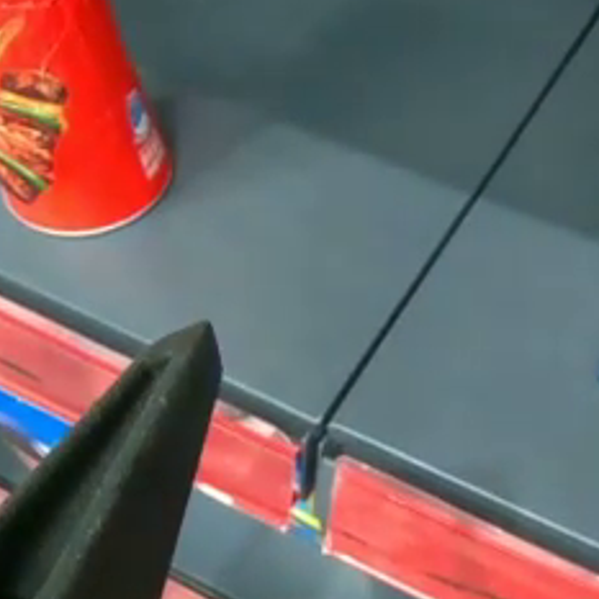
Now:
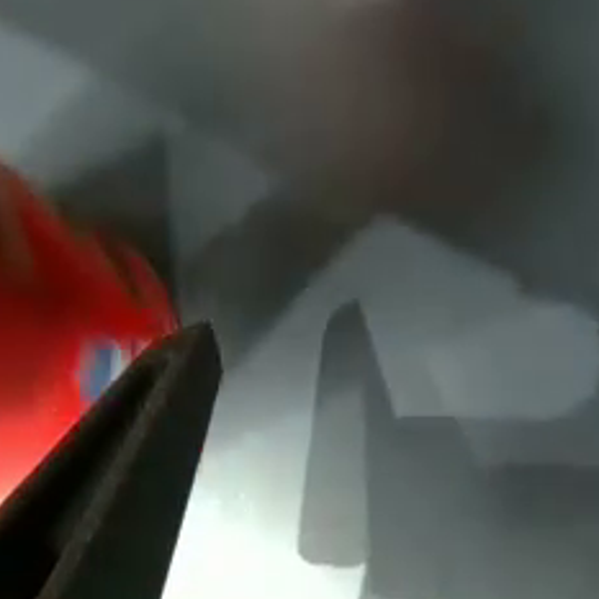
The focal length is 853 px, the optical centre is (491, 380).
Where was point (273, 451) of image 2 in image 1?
[204, 213]
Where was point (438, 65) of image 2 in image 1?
[320, 54]
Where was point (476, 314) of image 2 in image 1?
[328, 156]
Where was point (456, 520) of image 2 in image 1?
[305, 245]
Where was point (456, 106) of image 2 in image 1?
[328, 70]
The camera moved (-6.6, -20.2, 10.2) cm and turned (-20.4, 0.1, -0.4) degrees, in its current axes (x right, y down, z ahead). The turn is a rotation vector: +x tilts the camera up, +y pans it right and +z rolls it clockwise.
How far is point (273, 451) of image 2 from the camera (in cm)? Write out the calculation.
Same point in image 1: (204, 213)
Lens distortion: small
Without the rotation = (204, 213) rotated by (20.4, -0.1, 0.4) degrees = (161, -145)
Shift in y = -145 − 451 = -596 px
Pixels from centre = -145 − 380 = -525 px
Depth = (focal length × move down − pixels from centre × move ahead) / shift = (853 × (-20.2) − (-525) × 10.2) / (-596) = (-17230.6 − (-5355)) / (-596) = -11875.6 / (-596) = 19.9 cm
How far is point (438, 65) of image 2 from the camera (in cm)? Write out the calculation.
Same point in image 1: (320, 54)
Lens distortion: small
Without the rotation = (320, 54) rotated by (20.4, -0.1, 0.4) degrees = (281, -372)
Shift in y = -372 − 65 = -437 px
Pixels from centre = -372 − 380 = -752 px
Depth = (focal length × move down − pixels from centre × move ahead) / shift = (853 × (-20.2) − (-752) × 10.2) / (-437) = (-17230.6 − (-7670.4)) / (-437) = -9560.2 / (-437) = 21.9 cm
